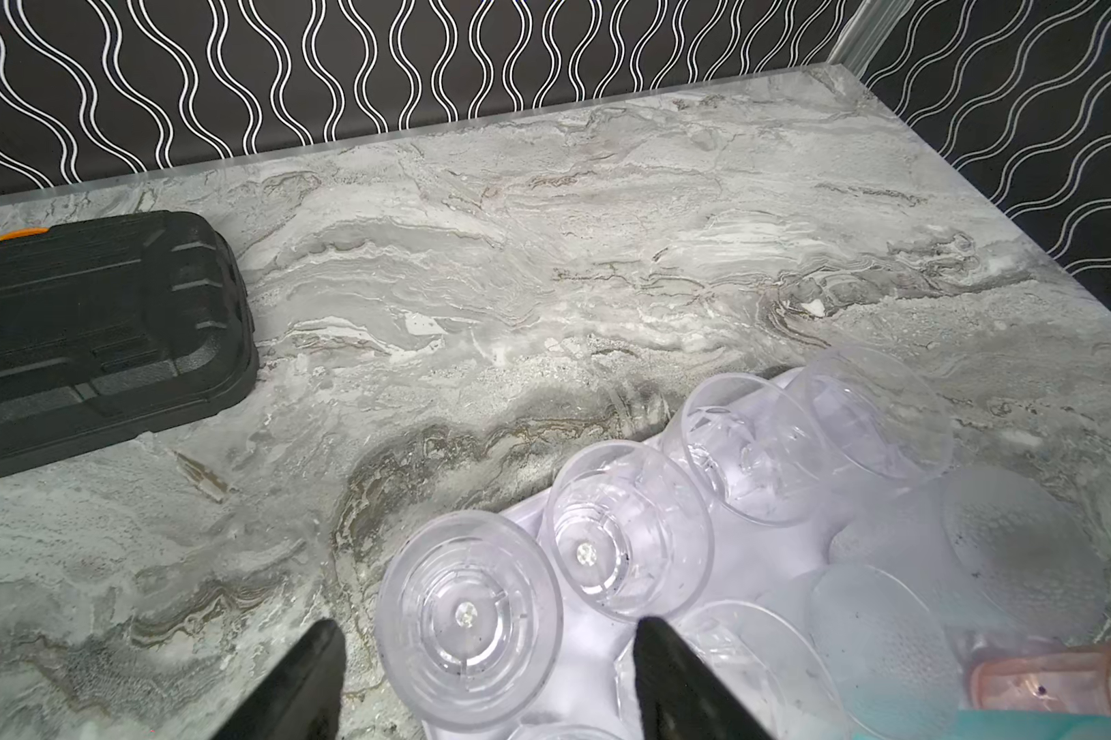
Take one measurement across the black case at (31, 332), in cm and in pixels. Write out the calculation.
Actual size ≈ 14.0 cm
Opposite edges: (11, 241), (60, 458)
Apparent size = √((60 - 11)² + (458 - 241)²) = 222 px
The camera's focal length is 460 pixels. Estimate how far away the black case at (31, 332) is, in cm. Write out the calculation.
Distance from the camera = focal length · actual size / apparent size = 460 · 14.0 / 222 = 29.0 cm
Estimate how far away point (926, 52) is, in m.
0.583
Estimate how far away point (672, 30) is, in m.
0.540
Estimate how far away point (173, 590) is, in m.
0.280
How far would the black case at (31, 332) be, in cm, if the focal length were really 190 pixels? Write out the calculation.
Distance from the camera = focal length · actual size / apparent size = 190 · 14.0 / 222 = 12.0 cm
